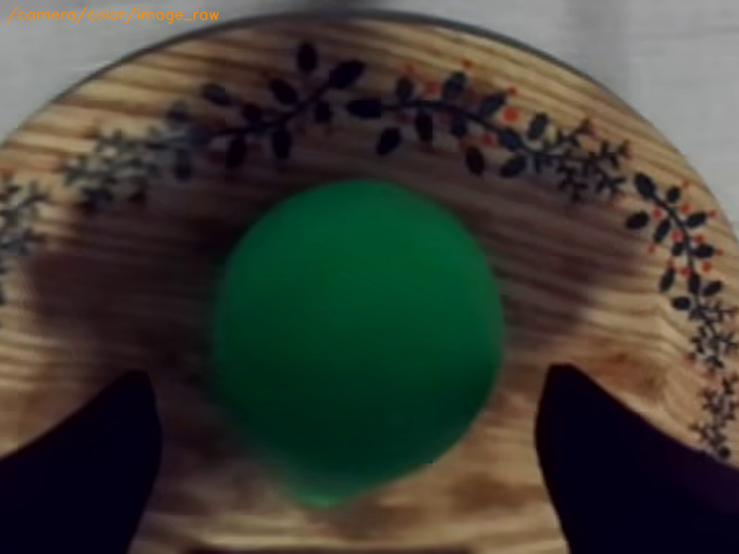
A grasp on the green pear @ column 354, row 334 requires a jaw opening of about 6.3 centimetres.
